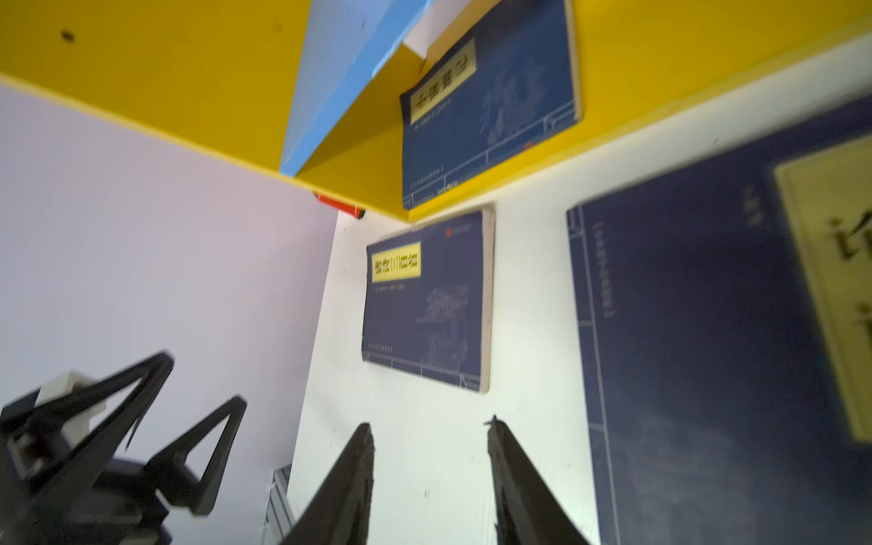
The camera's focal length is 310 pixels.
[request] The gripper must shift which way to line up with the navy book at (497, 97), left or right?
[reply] right
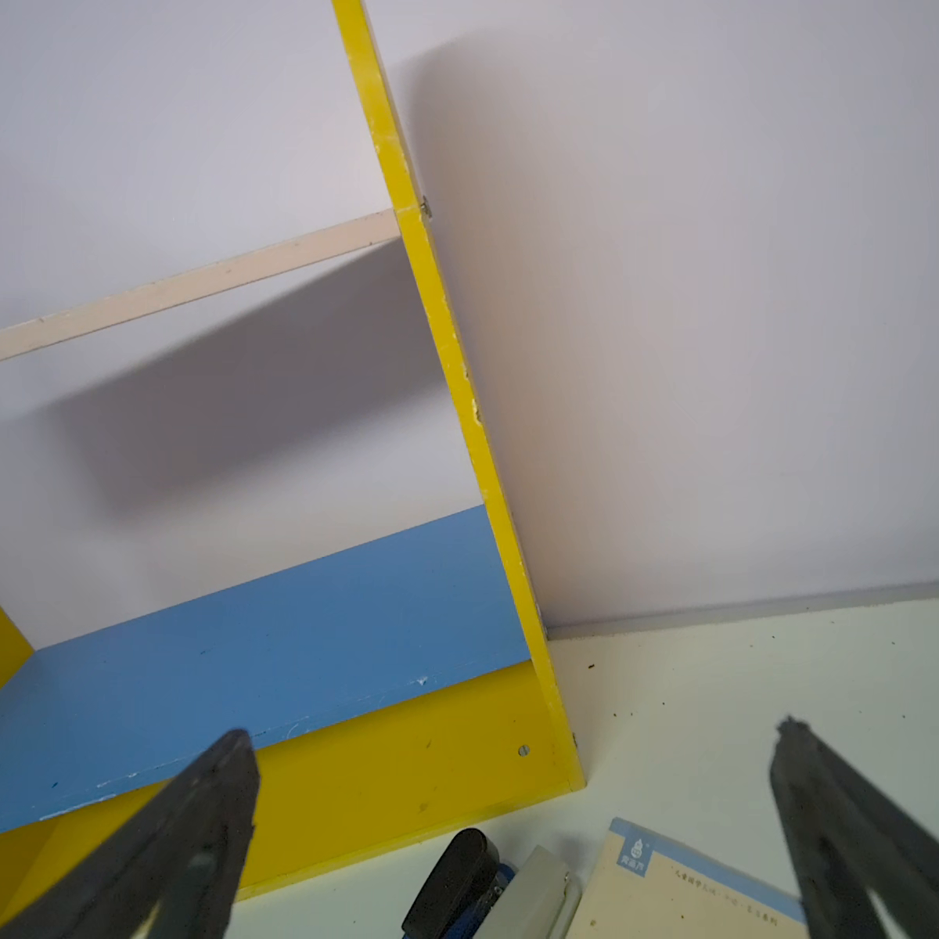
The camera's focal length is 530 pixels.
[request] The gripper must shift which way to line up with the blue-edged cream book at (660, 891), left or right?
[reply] right
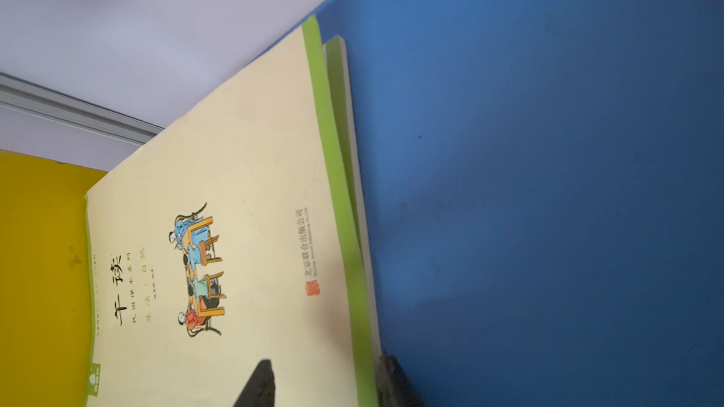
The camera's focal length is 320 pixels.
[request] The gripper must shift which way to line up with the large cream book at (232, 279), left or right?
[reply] left
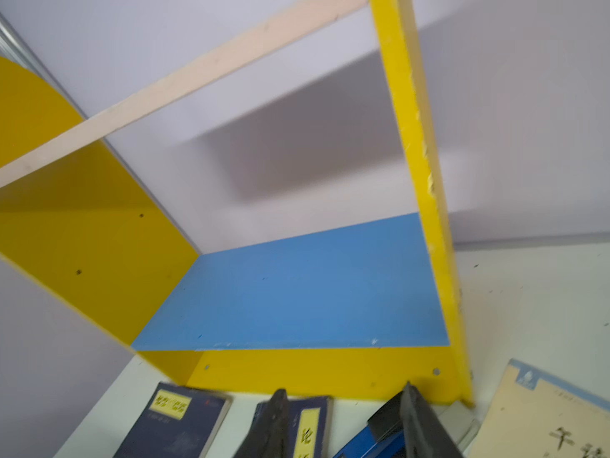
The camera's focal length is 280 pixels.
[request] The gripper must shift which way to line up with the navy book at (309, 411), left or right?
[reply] left
